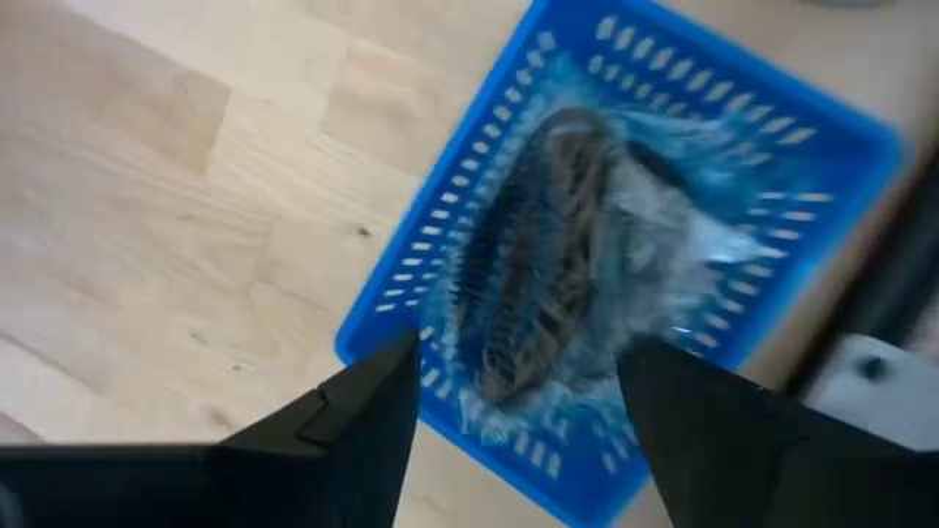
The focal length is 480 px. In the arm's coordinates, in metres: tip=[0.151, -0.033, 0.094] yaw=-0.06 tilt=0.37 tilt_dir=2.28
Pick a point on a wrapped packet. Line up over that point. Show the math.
Wrapped packet: at (536, 251)
Going straight down, the gripper lands at: (554, 298)
Error right in the picture: about -0.007 m
Error up in the picture: about 0.018 m
Picture right, in the arm's axes = (cos(yaw), sin(yaw)) = (cos(-0.06), sin(-0.06)) = (0.998, -0.060)
Picture up, in the arm's axes = (-sin(yaw), cos(yaw)) = (0.060, 0.998)
Move = error right * picture right + error up * picture up = -0.007 * (0.998, -0.060) + 0.018 * (0.060, 0.998) = (-0.006, 0.018) m
New position = tip + move = (0.151, -0.033) + (-0.006, 0.018) = (0.145, -0.015) m
Length of the move = sqrt((-0.006)^2 + 0.018^2) = 0.019 m
Lined up before moving (within 0.02 m)? 0.019 < 0.02, so yes
